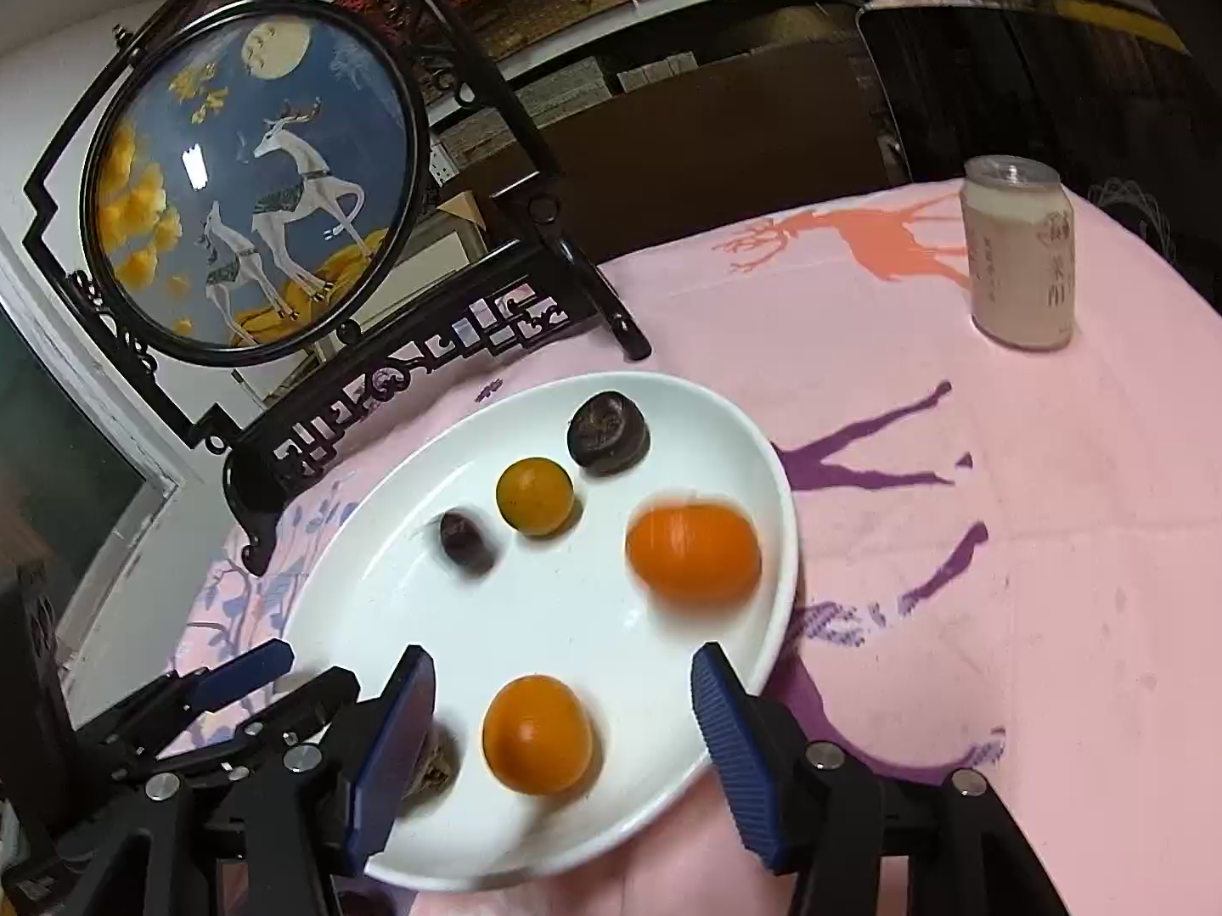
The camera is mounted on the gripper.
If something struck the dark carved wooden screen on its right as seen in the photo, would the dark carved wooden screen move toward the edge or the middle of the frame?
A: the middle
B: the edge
B
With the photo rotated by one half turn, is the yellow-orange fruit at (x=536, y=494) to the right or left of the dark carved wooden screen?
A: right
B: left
B
